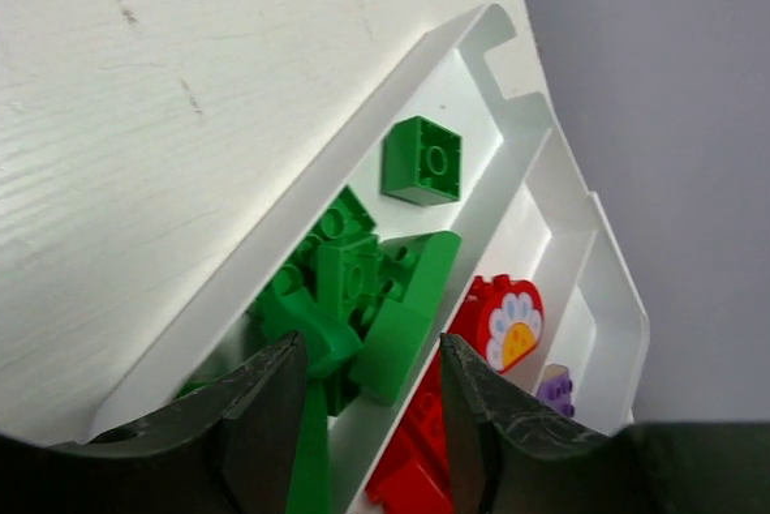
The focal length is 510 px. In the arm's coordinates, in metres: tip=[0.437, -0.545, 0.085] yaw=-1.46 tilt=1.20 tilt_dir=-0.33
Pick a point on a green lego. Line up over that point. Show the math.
Green lego: at (309, 500)
Going straight down, the gripper lands at: (328, 344)
Error right in the picture ≈ 0.002 m
Error up in the picture ≈ -0.051 m
Picture right, in the arm's axes = (cos(yaw), sin(yaw)) = (cos(-1.46), sin(-1.46)) = (0.111, -0.994)
Picture up, in the arm's axes = (-sin(yaw), cos(yaw)) = (0.994, 0.111)
Move = error right * picture right + error up * picture up = 0.002 * (0.111, -0.994) + (-0.051) * (0.994, 0.111) = (-0.050, -0.008) m
Goal = tip + move = (0.437, -0.545) + (-0.050, -0.008) = (0.387, -0.553) m
Length of the move = sqrt((-0.050)^2 + (-0.008)^2) = 0.051 m
Lined up already (within 0.02 m)? 0.051 >= 0.02, so no
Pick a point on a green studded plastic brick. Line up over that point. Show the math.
Green studded plastic brick: at (421, 151)
Going straight down, the gripper lands at: (328, 344)
Error right in the picture ≈ 0.066 m
Error up in the picture ≈ 0.086 m
Picture right, in the arm's axes = (cos(yaw), sin(yaw)) = (cos(-1.46), sin(-1.46)) = (0.111, -0.994)
Picture up, in the arm's axes = (-sin(yaw), cos(yaw)) = (0.994, 0.111)
Move = error right * picture right + error up * picture up = 0.066 * (0.111, -0.994) + 0.086 * (0.994, 0.111) = (0.093, -0.056) m
Goal = tip + move = (0.437, -0.545) + (0.093, -0.056) = (0.530, -0.601) m
Length of the move = sqrt(0.093^2 + (-0.056)^2) = 0.109 m
Lined up already (within 0.02 m)? 0.109 >= 0.02, so no
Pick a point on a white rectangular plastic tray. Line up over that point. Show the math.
White rectangular plastic tray: at (528, 219)
Going straight down, the gripper lands at: (328, 344)
Error right in the picture ≈ 0.191 m
Error up in the picture ≈ 0.081 m
Picture right, in the arm's axes = (cos(yaw), sin(yaw)) = (cos(-1.46), sin(-1.46)) = (0.111, -0.994)
Picture up, in the arm's axes = (-sin(yaw), cos(yaw)) = (0.994, 0.111)
Move = error right * picture right + error up * picture up = 0.191 * (0.111, -0.994) + 0.081 * (0.994, 0.111) = (0.102, -0.181) m
Goal = tip + move = (0.437, -0.545) + (0.102, -0.181) = (0.539, -0.726) m
Length of the move = sqrt(0.102^2 + (-0.181)^2) = 0.208 m
Lined up already (within 0.02 m)? 0.208 >= 0.02, so no
